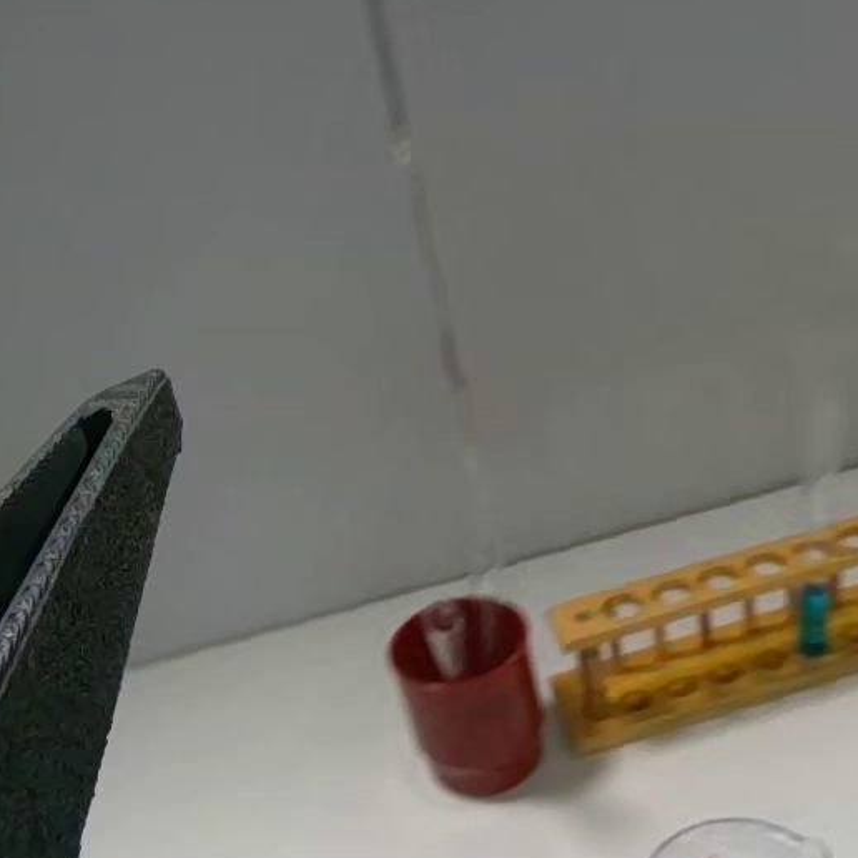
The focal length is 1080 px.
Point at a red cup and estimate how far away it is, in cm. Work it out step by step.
Location: (476, 715)
Edge pixels: (409, 718), (533, 676)
Span in the image = √((533 − 409)² + (718 − 676)²) = 131 px
Physical span ≈ 7.1 cm
Depth = focal length × physical span ÷ span in the image = 1080 × 7.1 ÷ 131 = 58.5 cm
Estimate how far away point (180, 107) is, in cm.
64.0
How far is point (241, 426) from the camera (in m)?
0.74
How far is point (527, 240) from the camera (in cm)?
71.9
